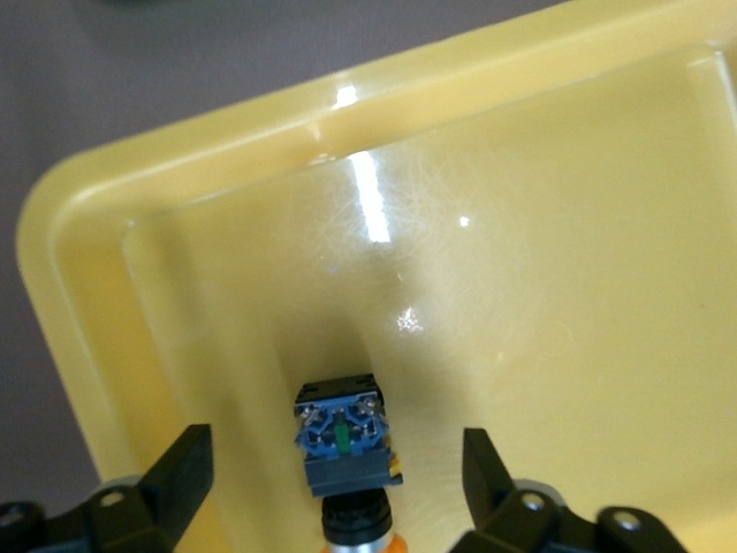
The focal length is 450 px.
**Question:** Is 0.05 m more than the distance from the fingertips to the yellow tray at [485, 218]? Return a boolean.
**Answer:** false

